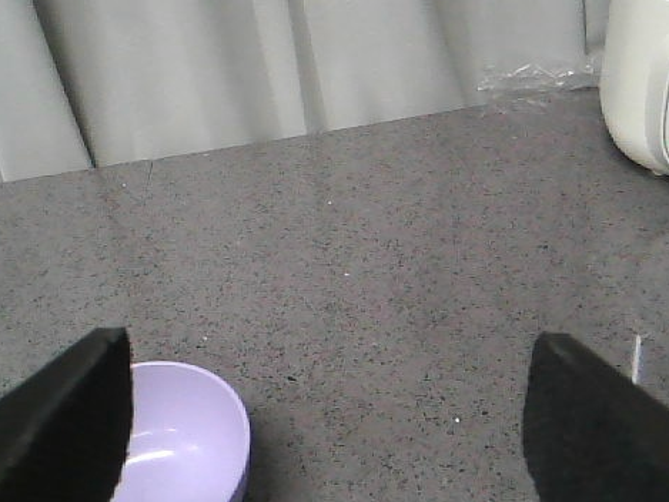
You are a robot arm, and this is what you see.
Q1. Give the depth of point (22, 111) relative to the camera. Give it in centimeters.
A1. around 71.7 centimeters

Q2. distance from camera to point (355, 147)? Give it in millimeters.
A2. around 740 millimeters

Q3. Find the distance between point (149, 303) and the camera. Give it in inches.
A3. around 22.2 inches

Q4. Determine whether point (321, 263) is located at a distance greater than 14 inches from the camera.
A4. yes

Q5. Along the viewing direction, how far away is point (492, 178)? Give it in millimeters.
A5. around 656 millimeters

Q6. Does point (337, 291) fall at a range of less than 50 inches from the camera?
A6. yes

